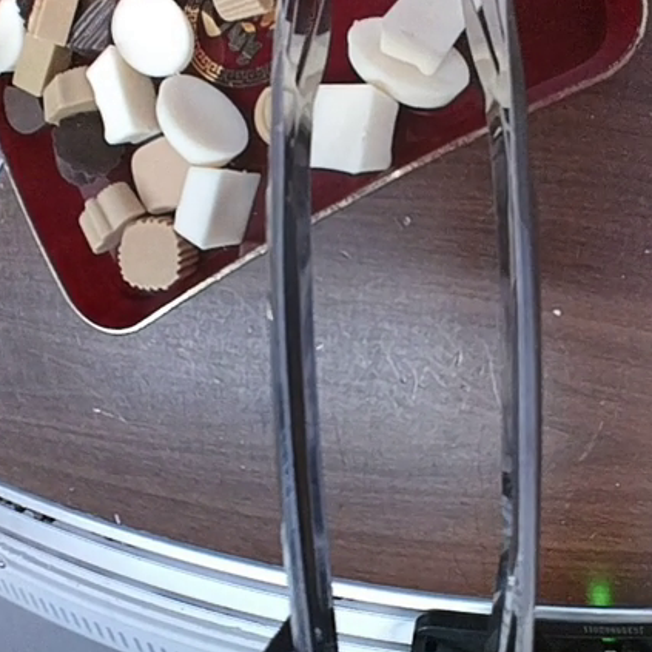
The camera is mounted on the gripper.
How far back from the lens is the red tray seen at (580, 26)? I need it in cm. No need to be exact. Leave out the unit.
15
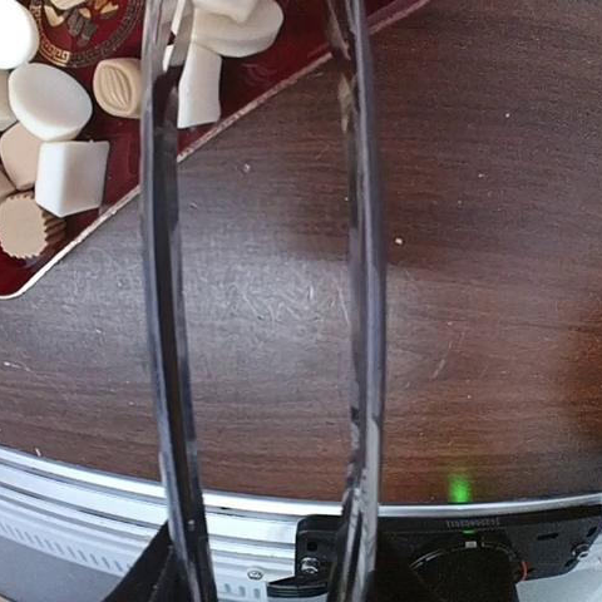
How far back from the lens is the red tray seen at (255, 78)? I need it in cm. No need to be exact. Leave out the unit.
13
